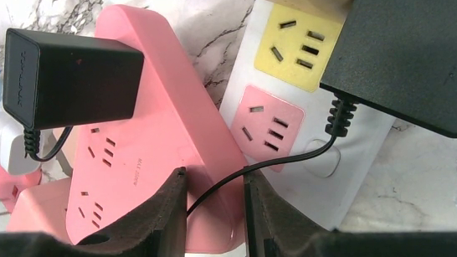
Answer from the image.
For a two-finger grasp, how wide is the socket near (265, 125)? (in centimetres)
3.2cm
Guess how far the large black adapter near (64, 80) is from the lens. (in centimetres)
12.5cm
